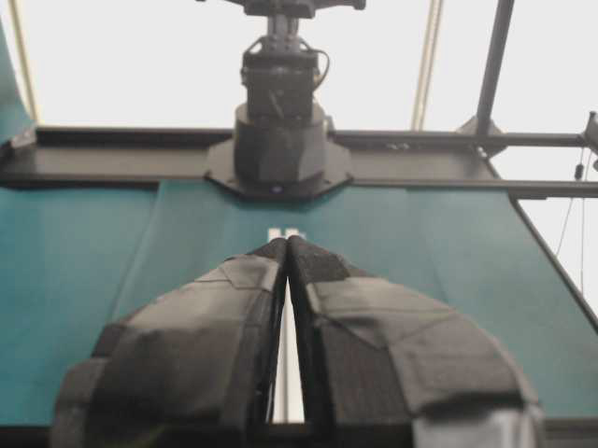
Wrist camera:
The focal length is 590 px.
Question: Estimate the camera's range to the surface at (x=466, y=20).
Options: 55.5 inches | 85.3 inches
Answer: 55.5 inches

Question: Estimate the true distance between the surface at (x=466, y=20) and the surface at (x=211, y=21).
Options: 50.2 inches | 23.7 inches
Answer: 23.7 inches

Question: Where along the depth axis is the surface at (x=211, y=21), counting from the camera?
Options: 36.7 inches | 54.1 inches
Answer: 54.1 inches

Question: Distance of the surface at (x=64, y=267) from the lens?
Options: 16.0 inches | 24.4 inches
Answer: 24.4 inches

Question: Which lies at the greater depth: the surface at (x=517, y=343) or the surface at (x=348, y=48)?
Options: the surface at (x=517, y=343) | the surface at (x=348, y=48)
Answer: the surface at (x=348, y=48)

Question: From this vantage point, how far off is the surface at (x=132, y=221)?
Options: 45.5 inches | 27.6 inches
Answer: 27.6 inches

